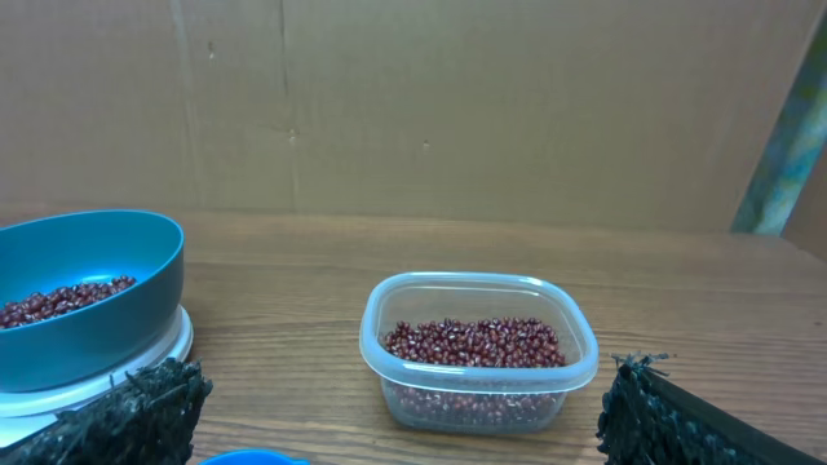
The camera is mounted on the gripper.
| the scale at column 30, row 408 vertical offset from gripper line, tool frame | 0.14 m down |
| shift to point the fingers at the bowl at column 443, row 398 | 0.02 m to the right, 0.13 m down |
| lateral move to align with the scale at column 30, row 408 | 0.24 m to the left |
